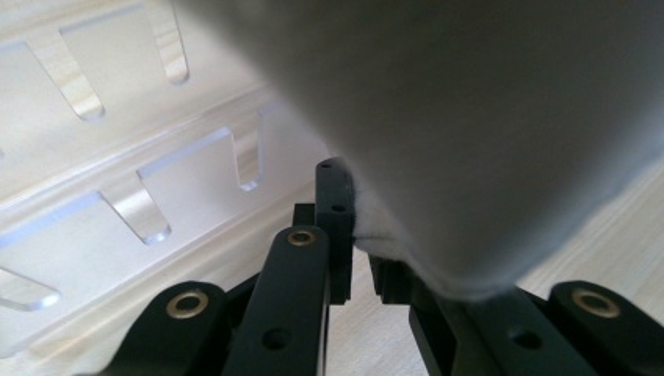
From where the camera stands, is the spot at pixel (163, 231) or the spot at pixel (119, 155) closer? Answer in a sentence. Pretty sure it's the spot at pixel (163, 231).
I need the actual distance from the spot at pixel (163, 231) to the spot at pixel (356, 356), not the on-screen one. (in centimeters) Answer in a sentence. My estimate is 9.4 centimeters.
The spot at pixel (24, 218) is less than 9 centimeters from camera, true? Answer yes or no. no
